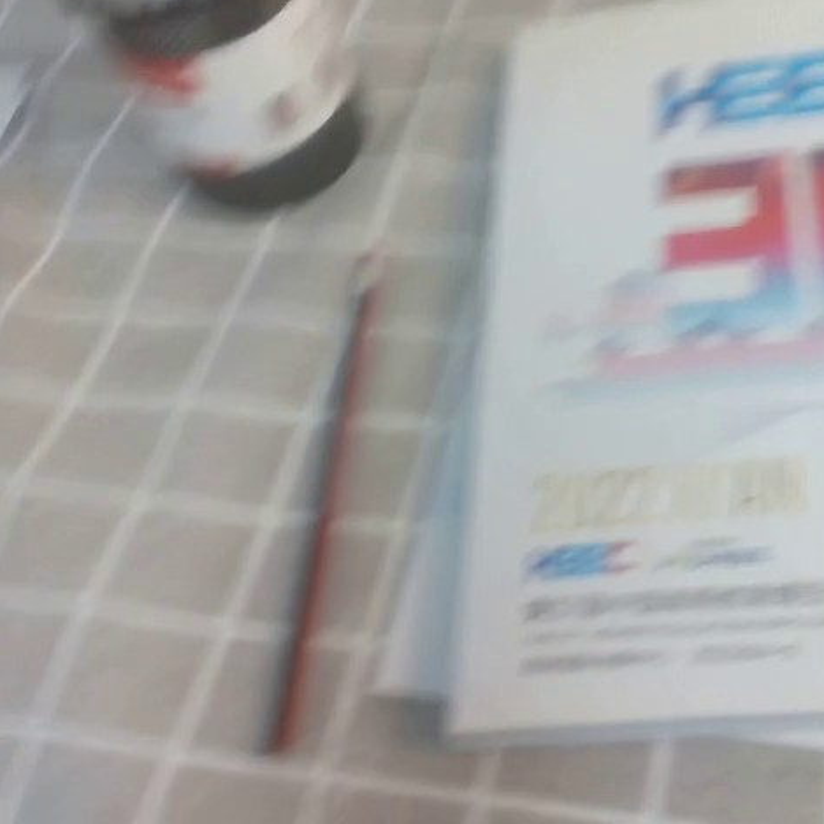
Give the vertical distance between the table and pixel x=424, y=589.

Around 0 inches.

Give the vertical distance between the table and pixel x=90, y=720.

Around 0 inches.

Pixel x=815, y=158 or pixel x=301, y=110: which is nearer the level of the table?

Pixel x=815, y=158.

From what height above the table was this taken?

Around 12 inches.

